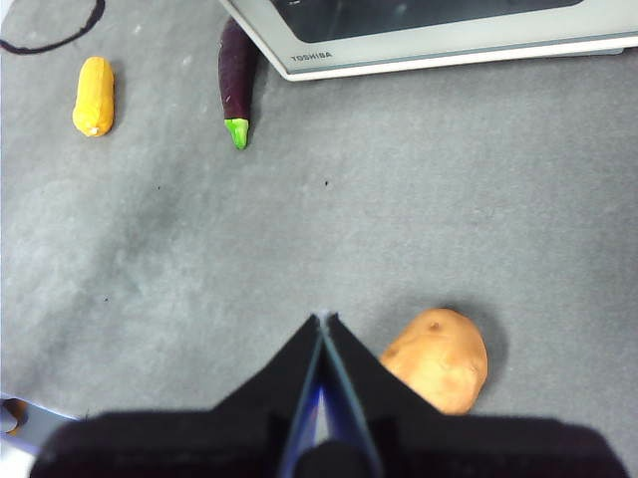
[INFO] the oven z distance from camera: 14.0 inches
[INFO] the eggplant L/R of the gripper: left
[INFO] fingers to the potato forward along the gripper's pointing direction: 4.5 inches
[INFO] lateral correction for the potato: right
[INFO] the oven left/right of gripper: right
[INFO] approach-axis distance from the fingertips to the eggplant: 14.9 inches
